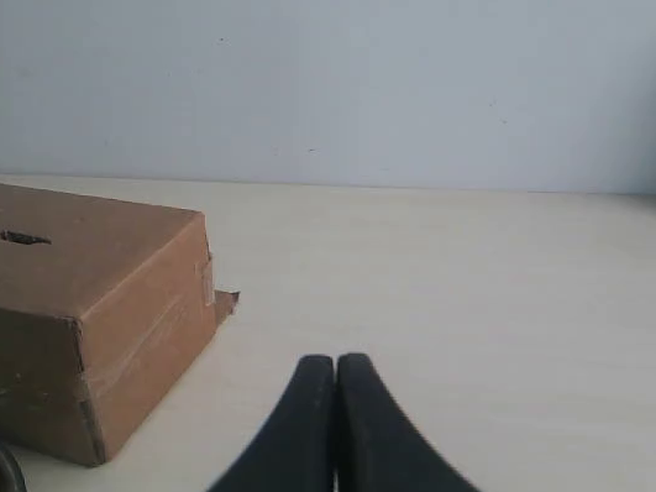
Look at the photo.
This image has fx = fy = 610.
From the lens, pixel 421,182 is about 0.710 m away.
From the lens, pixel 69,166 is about 0.756 m away.
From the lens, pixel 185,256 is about 0.398 m away.
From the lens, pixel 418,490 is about 0.073 m away.
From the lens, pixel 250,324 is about 0.478 m away.
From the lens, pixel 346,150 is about 0.700 m away.
